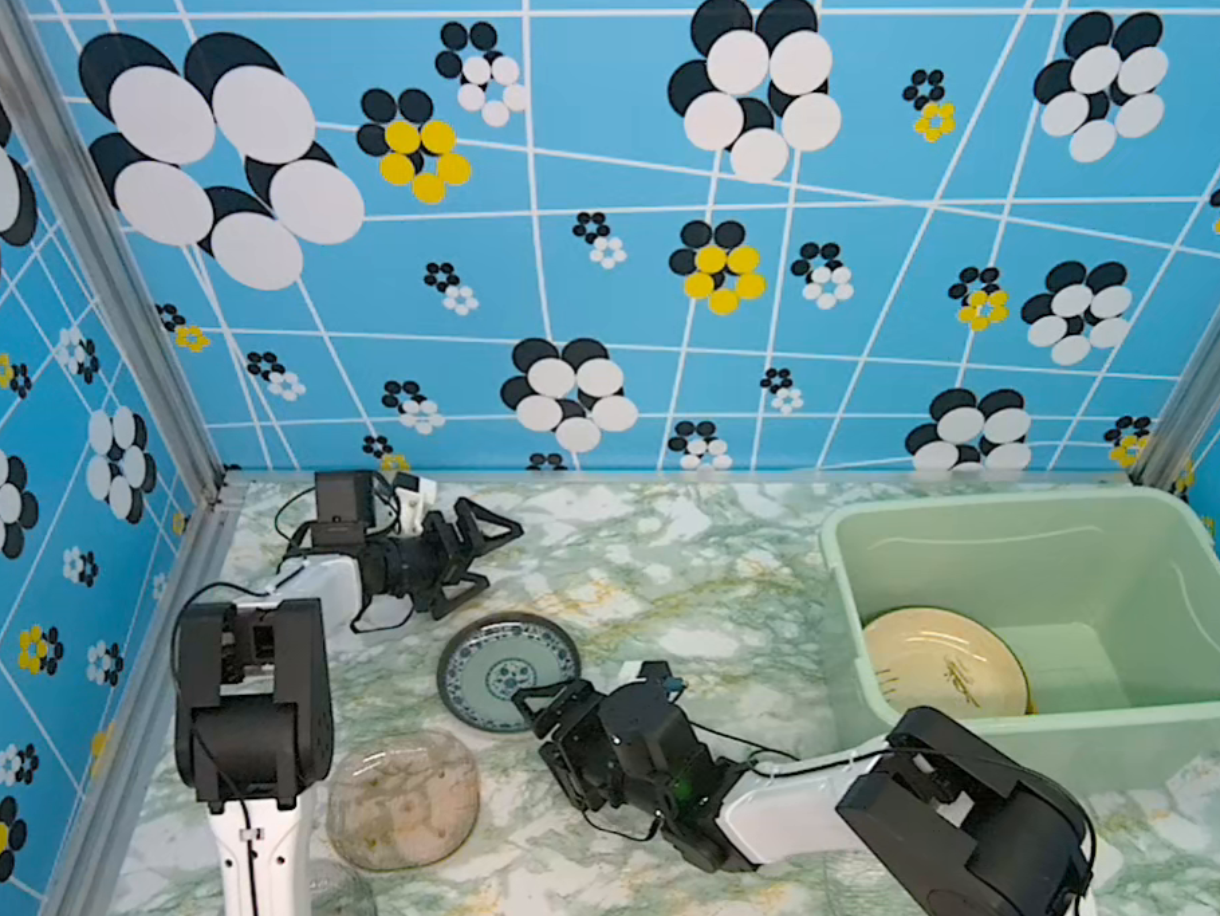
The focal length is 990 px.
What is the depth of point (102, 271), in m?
1.006
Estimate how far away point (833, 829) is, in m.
0.645
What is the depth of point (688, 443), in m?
1.237
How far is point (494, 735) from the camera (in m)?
0.995
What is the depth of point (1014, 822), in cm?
57.6
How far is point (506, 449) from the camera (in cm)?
123.6
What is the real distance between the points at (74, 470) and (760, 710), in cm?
73.9
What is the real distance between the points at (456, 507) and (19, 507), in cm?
39.8
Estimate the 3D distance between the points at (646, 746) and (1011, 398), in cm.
69.5
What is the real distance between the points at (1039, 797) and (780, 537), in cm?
62.0
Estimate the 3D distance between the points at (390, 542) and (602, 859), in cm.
37.3
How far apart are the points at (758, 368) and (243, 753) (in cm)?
74.0
